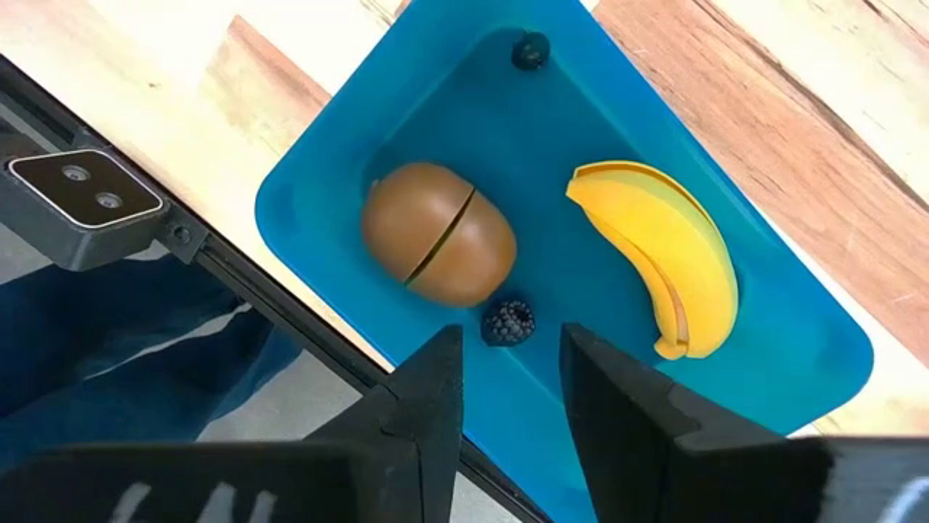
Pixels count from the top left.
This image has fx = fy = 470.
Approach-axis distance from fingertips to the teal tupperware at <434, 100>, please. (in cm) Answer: Projected onto the approach axis, the distance from the fingertips to the teal tupperware at <434, 100> comes to 12.1 centimetres.
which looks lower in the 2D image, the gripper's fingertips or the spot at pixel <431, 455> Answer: In the 2D image, the spot at pixel <431, 455> appears lower than the gripper's fingertips.
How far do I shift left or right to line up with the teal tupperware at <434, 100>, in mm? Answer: For the fingers to line up with the teal tupperware at <434, 100>, the hand should shift 28 millimetres left.
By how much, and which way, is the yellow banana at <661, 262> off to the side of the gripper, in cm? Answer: Lining my fingers up with the yellow banana at <661, 262> takes a sideways move of 6.2 centimetres right.
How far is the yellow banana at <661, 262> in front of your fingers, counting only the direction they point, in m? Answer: The approach depth from the fingertips to the yellow banana at <661, 262> is about 0.074 metres.
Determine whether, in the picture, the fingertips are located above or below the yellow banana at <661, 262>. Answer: In the picture, the fingertips are below the yellow banana at <661, 262>.
